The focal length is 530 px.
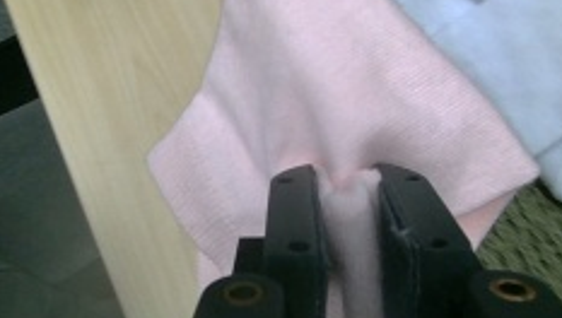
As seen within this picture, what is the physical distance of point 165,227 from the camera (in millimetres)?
325

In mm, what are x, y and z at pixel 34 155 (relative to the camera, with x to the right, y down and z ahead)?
(-209, -3, 452)

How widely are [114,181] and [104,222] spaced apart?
0.03 m

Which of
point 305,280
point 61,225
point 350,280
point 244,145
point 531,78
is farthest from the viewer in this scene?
point 61,225

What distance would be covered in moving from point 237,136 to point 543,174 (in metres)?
0.20

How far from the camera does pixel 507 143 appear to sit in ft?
0.31

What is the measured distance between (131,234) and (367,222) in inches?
10.43

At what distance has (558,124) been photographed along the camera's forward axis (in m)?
0.25

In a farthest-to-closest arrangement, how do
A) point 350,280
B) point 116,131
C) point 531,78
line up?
point 116,131, point 531,78, point 350,280

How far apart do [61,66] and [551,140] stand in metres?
0.30

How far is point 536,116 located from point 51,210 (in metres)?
0.38

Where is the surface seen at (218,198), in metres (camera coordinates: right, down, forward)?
(-0.015, 0.009, 0.124)

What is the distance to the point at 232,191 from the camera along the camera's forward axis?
0.12 metres

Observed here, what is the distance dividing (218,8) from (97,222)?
15.7cm

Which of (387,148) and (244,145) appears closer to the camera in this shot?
(387,148)

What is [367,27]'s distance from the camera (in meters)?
0.10

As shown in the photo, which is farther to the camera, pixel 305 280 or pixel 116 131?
pixel 116 131

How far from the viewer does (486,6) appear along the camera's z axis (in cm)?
26.3

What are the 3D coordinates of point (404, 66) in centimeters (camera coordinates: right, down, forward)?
(2.3, -1.7, 9.6)

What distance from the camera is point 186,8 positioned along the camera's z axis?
0.34m

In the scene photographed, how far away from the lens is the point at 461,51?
0.26m

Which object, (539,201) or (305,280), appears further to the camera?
(539,201)

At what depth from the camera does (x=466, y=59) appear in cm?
26.3
